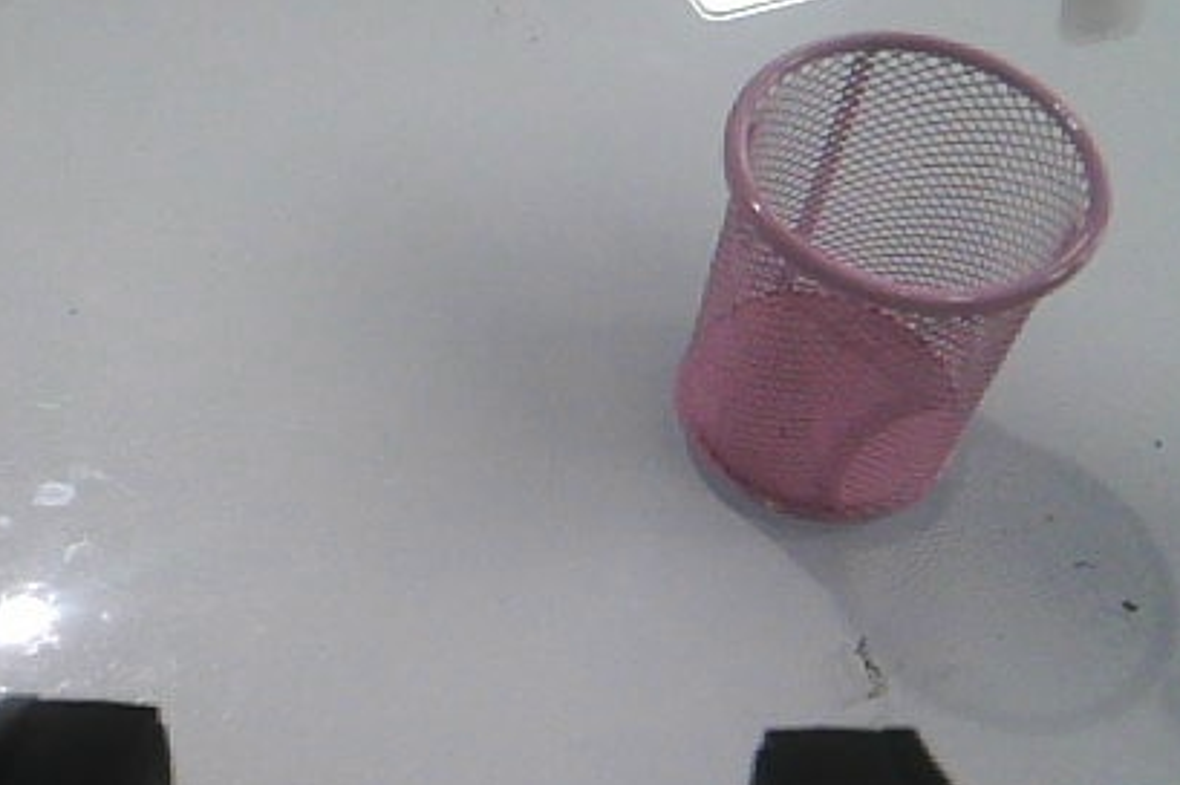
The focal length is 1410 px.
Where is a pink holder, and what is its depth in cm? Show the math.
Position in the image: (921, 189)
Edges: (715, 466), (995, 59)
Apparent size = sqrt((995 - 715)^2 + (466 - 59)^2) = 494 px
Actual size: about 12.5 cm
Depth = focal length * actual size / apparent size = 1410 * 12.5 / 494 = 35.7 cm
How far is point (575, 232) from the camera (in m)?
0.450
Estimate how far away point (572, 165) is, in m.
0.466
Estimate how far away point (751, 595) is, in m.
0.380
